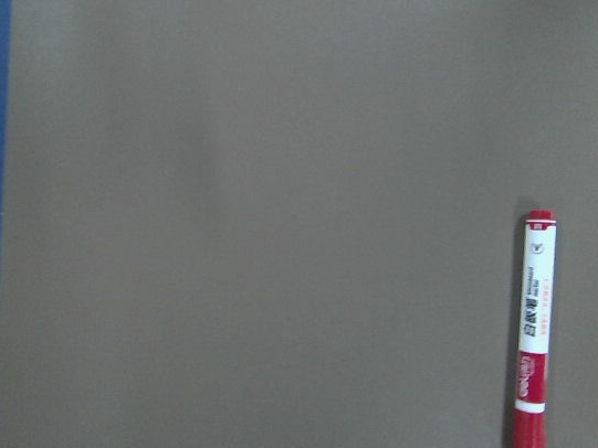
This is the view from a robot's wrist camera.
The z-distance from the camera to pixel x=493, y=191 is 11.4 inches.
The picture puts pixel x=299, y=51 at a depth of 11.1 inches.
The actual distance between pixel x=188, y=408 and pixel x=572, y=376 is close to 8.4 inches.
